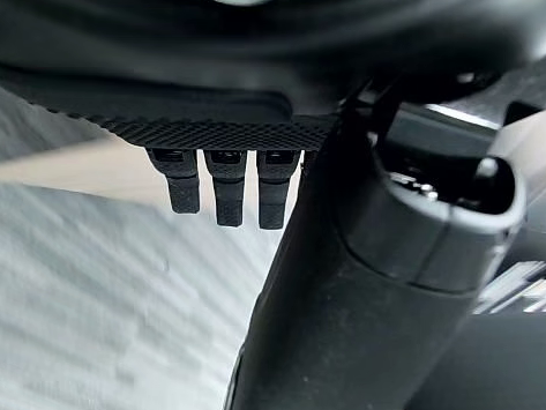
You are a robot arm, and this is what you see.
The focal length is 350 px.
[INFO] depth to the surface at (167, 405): 913 millimetres
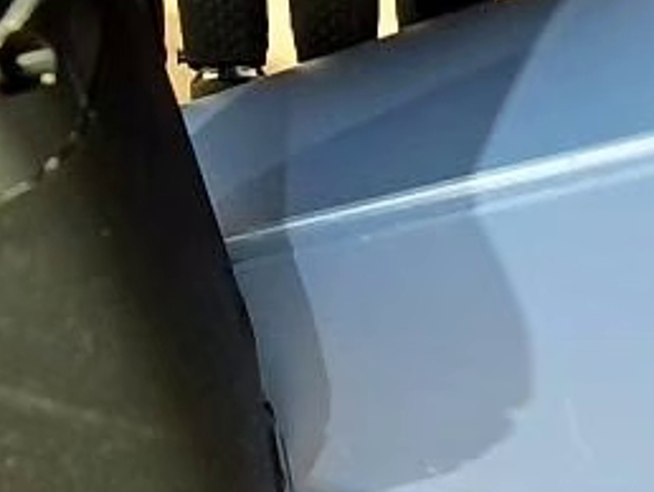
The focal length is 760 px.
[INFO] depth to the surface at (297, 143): 97 millimetres
